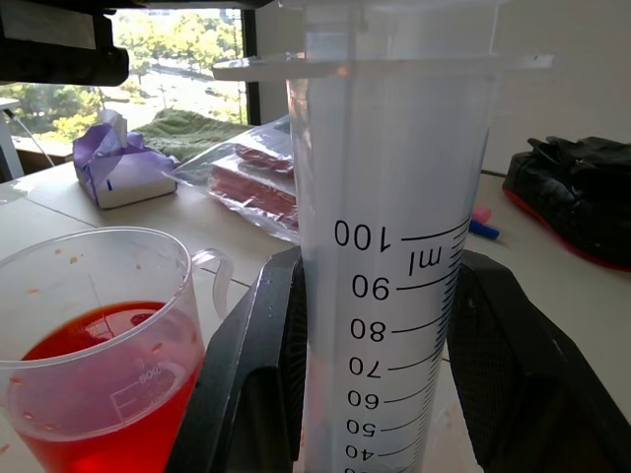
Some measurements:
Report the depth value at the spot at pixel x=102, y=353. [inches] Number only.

5.2

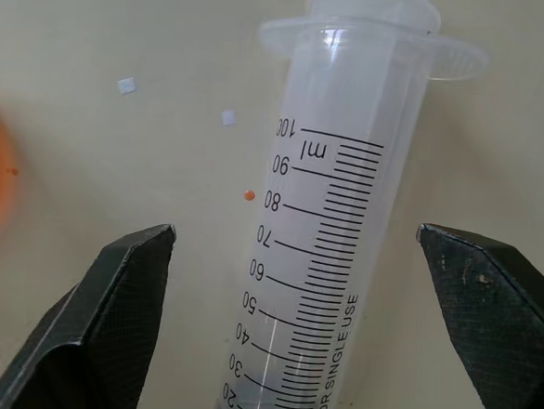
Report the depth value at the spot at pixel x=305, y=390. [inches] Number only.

4.2

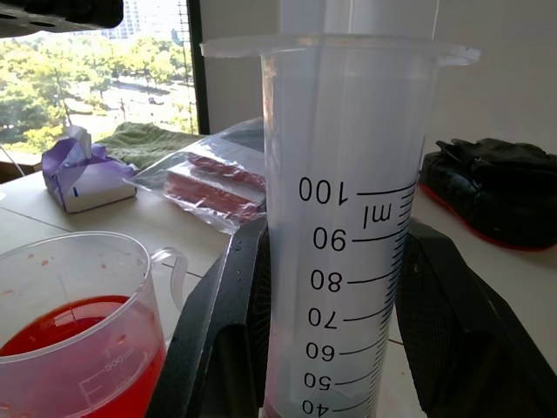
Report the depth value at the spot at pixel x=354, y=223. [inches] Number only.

2.8

